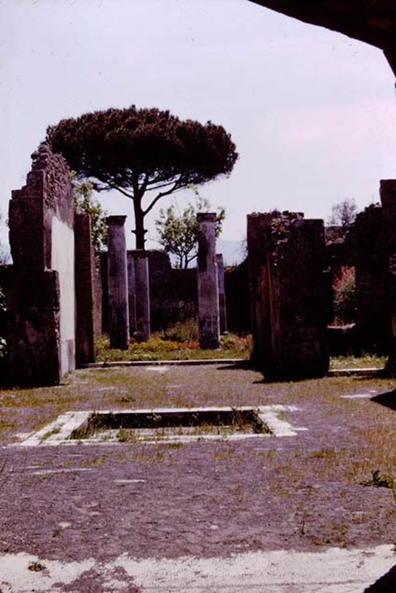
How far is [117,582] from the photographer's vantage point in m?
3.08

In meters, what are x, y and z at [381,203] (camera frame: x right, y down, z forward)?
(3.54, -1.79, 14.40)

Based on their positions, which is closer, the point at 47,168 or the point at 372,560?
the point at 372,560

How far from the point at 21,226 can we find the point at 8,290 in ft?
3.57

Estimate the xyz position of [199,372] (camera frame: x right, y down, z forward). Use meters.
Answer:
(0.02, 1.43, 13.97)

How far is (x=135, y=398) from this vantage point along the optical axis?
979cm

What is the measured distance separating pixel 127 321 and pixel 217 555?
17.6m

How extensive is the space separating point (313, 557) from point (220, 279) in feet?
80.4

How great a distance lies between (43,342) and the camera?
12.5 metres

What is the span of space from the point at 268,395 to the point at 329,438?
348 centimetres

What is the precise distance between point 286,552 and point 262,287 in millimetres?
12235

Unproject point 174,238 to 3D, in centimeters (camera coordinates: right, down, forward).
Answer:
(-132, -331, 4238)

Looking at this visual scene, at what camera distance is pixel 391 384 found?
1056 centimetres

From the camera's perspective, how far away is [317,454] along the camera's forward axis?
5672 mm

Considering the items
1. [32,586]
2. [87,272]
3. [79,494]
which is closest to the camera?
[32,586]

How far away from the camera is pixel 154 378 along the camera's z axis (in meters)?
12.8

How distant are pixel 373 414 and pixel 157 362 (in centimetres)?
913

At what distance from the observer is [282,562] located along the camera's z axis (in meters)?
3.27

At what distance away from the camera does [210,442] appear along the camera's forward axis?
6.44m

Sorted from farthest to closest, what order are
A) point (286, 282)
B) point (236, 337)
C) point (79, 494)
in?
point (236, 337) > point (286, 282) > point (79, 494)

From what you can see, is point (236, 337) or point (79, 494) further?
point (236, 337)

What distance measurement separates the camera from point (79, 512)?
4.15 m

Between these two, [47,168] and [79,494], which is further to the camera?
[47,168]
